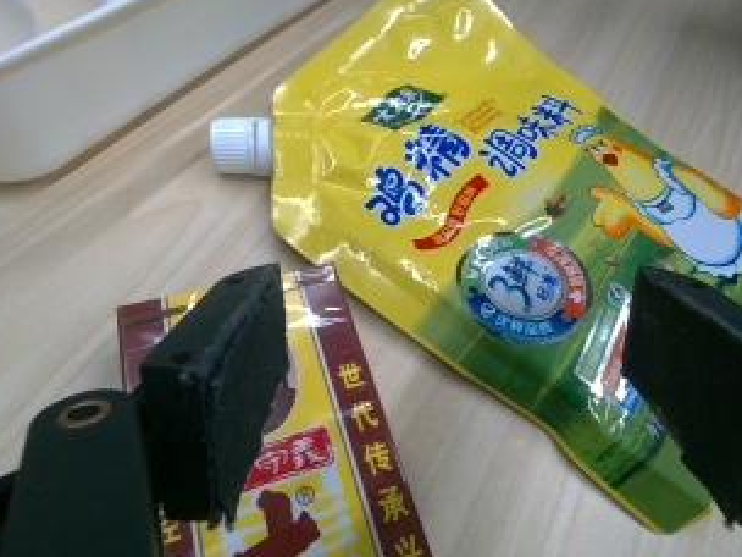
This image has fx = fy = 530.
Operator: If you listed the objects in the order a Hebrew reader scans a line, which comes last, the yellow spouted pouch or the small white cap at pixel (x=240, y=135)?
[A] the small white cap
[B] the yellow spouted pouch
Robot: A
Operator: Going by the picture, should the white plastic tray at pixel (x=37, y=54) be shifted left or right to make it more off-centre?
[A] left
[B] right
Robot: A
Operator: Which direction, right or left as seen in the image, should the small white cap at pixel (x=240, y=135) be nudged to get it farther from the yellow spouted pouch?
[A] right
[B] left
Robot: B
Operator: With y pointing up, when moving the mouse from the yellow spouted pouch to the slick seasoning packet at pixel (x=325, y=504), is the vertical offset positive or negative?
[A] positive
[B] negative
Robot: B
